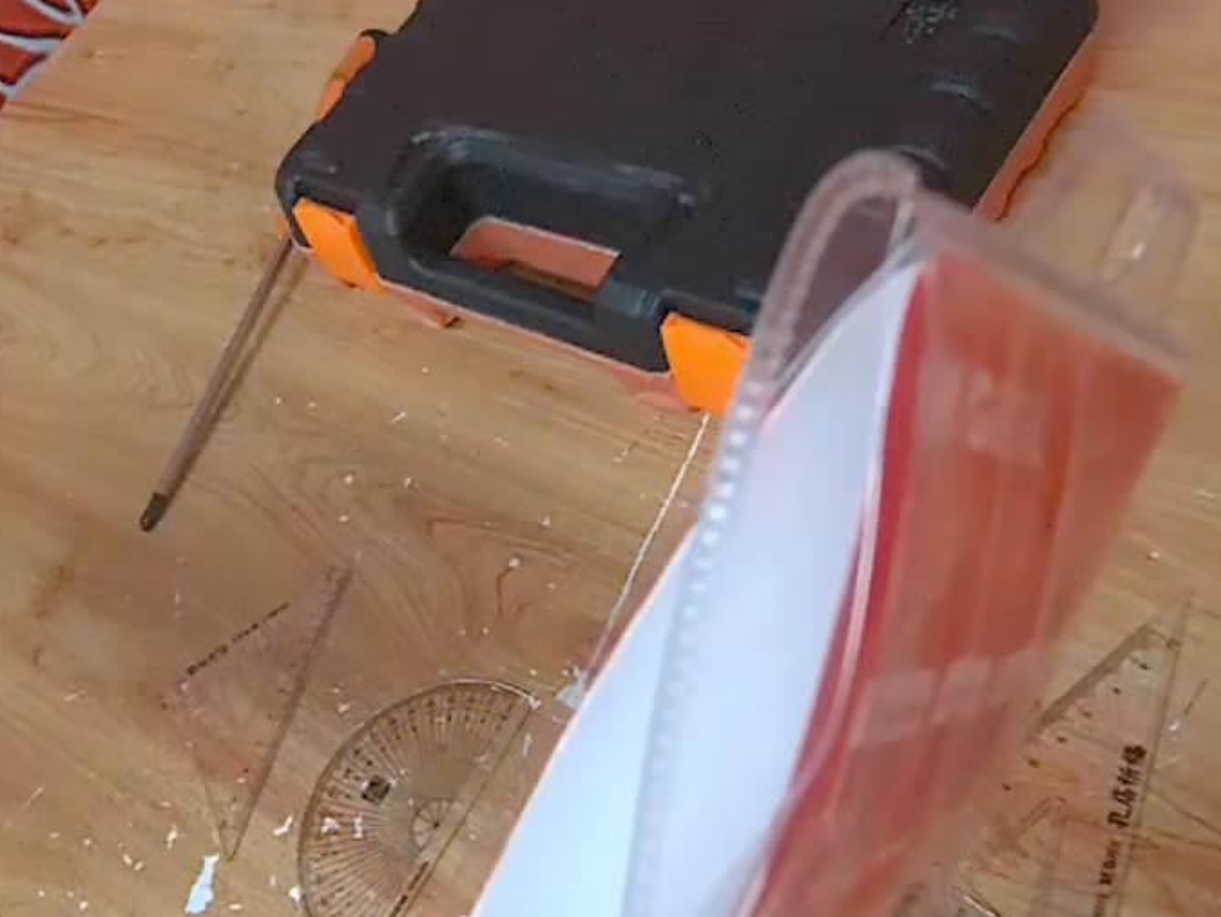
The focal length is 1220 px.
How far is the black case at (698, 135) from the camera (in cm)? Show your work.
Physical span ~ 26.6 cm
Opposite edges: (327, 113), (1009, 155)
Apparent span = sqrt((1009 - 327)**2 + (155 - 113)**2) = 683 px
Depth = focal length * physical span / apparent span = 1220 * 26.6 / 683 = 47.5 cm
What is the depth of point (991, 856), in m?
0.326
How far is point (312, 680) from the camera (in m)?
0.439
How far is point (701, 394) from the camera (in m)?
0.409
